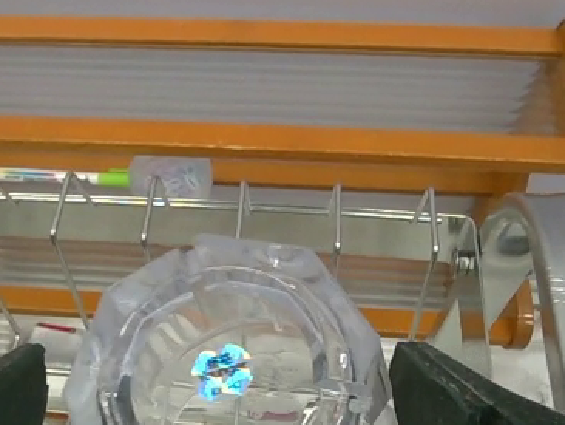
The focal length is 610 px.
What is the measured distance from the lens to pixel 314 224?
223 millimetres

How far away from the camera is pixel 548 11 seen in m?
0.380

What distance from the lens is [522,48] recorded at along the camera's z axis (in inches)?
14.96

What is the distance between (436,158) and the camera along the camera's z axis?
33.0 centimetres

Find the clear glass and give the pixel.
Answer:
(232, 414)

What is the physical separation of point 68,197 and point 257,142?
5.28 inches

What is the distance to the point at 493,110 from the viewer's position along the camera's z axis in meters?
0.424

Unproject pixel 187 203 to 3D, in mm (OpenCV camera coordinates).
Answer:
(-35, -3, 222)

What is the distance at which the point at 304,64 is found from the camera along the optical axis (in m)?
0.401

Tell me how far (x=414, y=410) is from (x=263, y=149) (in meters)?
0.222

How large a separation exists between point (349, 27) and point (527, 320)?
0.223m

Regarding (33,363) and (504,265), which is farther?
(504,265)

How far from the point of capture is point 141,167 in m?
0.433

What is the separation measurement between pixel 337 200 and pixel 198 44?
8.03 inches

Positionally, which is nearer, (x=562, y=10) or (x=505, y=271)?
(x=505, y=271)

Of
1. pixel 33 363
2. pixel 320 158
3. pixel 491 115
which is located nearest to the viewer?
pixel 33 363

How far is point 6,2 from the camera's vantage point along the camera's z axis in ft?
1.283

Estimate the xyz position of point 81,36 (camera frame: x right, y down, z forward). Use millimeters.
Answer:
(-126, -110, 385)
